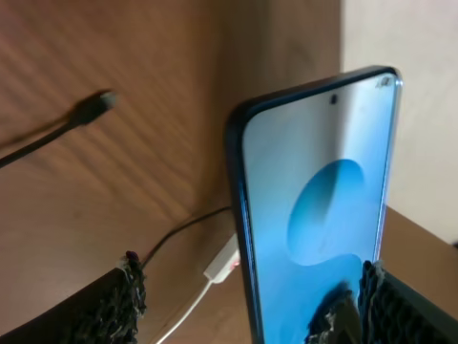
| sideways and up-down gripper shift to the phone @ (308,133) | right: 17 mm / up: 41 mm |
| end effector to the phone @ (308,133) axial | 20 mm |
